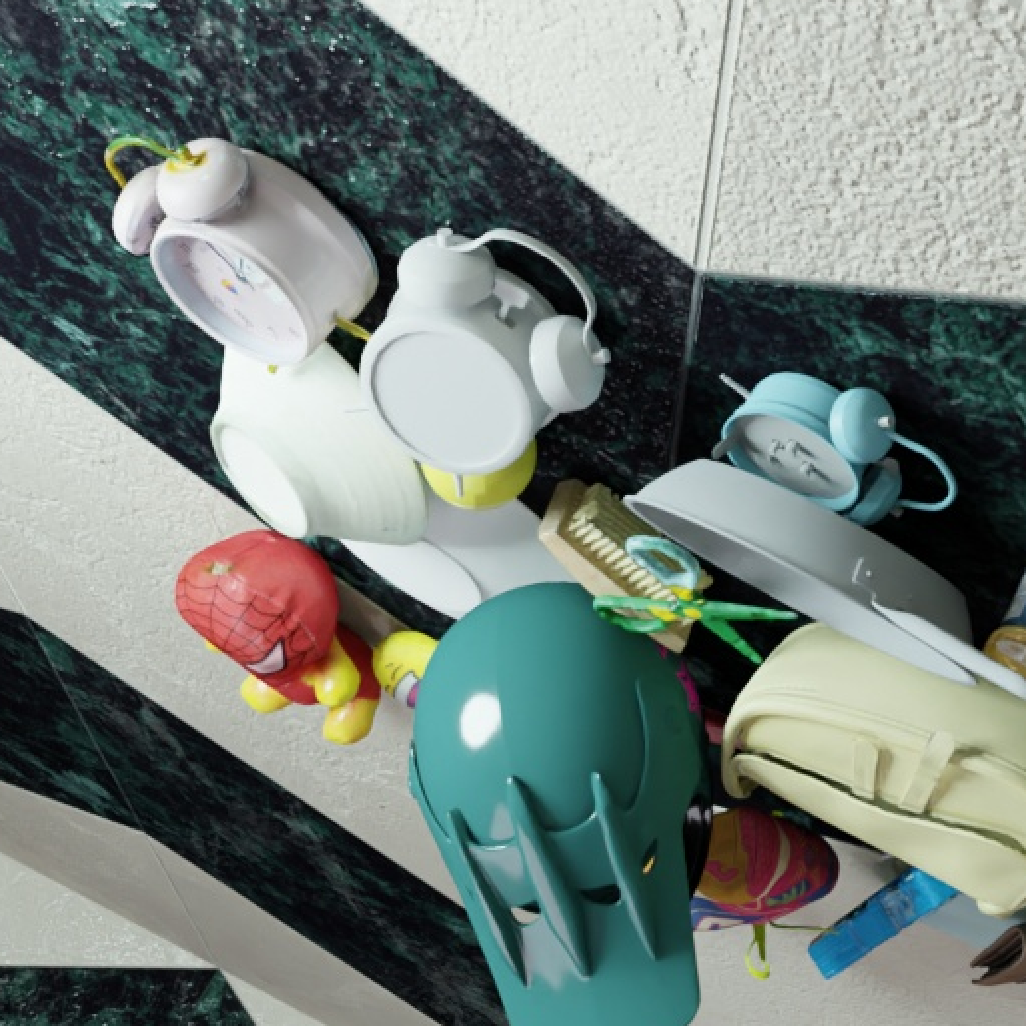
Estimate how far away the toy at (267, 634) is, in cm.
138.8
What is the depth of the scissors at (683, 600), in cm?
103.2
